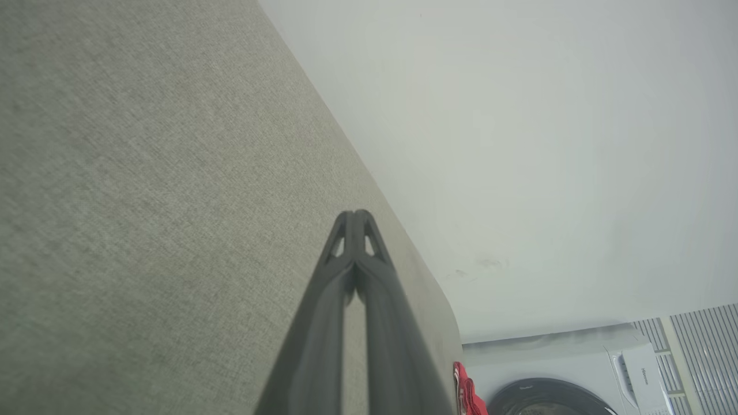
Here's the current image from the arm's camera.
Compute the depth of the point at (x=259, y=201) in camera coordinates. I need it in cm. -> 22.1
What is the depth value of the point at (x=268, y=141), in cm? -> 25.6
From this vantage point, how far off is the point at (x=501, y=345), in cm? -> 116.2
